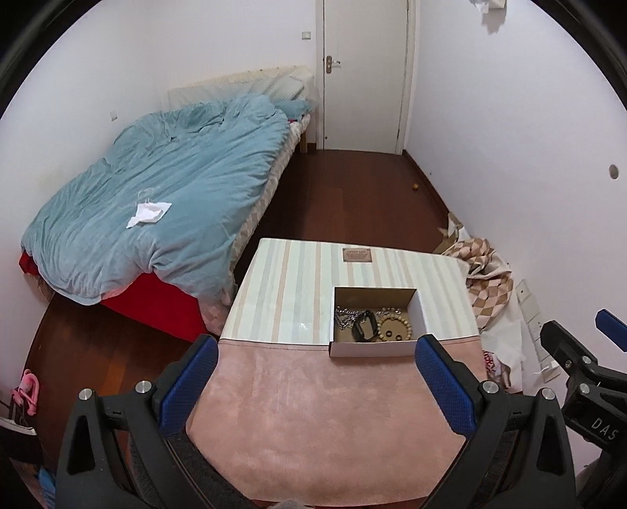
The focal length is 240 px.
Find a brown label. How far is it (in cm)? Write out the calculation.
Position in the image: (356, 255)
Edge pixels: (342, 255), (371, 255)
Size in the image = 371 - 342 = 29 px
Actual size ≈ 7.7 cm
Distance = focal length · actual size / size in the image = 240 · 7.7 / 29 = 63.7 cm
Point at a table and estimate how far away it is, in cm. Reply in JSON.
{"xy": [306, 422], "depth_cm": 34.9}
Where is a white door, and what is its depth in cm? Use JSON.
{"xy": [364, 74], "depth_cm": 171.4}
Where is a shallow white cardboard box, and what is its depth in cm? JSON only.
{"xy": [372, 348], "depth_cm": 39.8}
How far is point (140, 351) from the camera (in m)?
0.832
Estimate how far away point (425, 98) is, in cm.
154.0
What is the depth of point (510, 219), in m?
0.811
